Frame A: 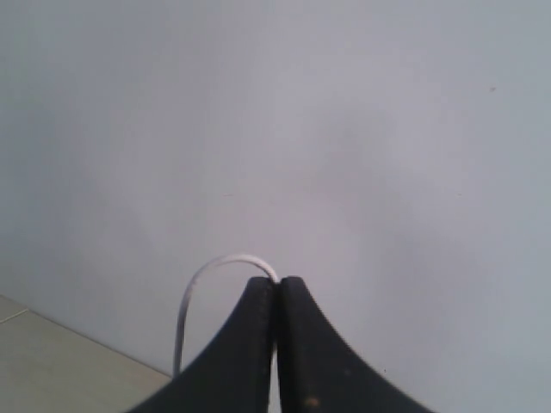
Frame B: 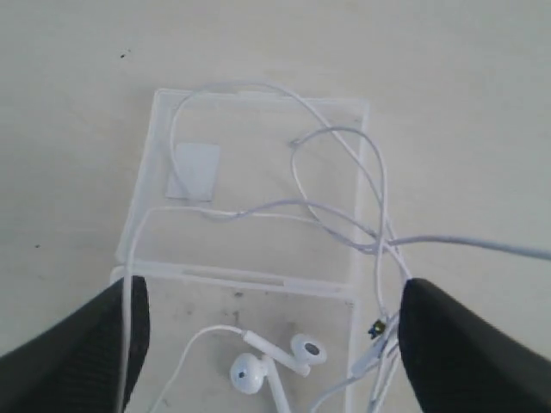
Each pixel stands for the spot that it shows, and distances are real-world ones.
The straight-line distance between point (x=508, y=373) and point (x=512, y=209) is 6in.
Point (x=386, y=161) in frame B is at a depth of 8in.
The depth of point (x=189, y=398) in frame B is 7in.
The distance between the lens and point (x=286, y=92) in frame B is 9in.
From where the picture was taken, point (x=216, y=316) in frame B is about 8in away.
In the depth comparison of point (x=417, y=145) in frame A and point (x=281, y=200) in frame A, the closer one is point (x=417, y=145) in frame A.
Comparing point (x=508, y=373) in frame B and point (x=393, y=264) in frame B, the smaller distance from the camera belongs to point (x=508, y=373) in frame B.
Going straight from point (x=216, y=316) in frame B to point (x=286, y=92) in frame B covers 5in.
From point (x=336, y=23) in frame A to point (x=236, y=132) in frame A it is 7in.
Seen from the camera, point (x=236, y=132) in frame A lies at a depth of 22in.
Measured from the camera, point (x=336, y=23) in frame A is 18in away.
